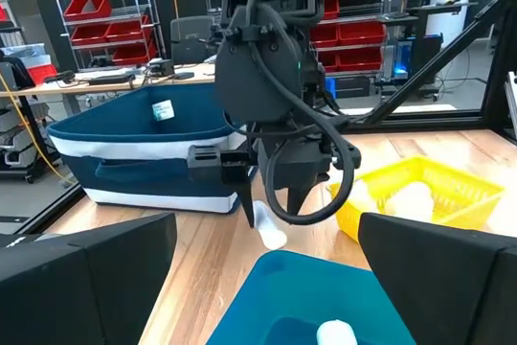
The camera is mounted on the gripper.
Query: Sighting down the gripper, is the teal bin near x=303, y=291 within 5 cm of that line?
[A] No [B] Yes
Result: A
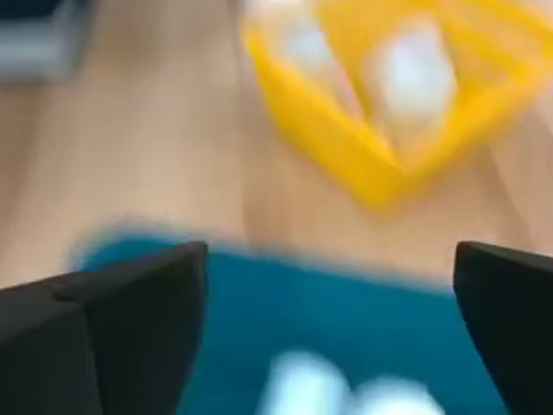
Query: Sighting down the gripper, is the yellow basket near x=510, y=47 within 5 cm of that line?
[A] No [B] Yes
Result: A
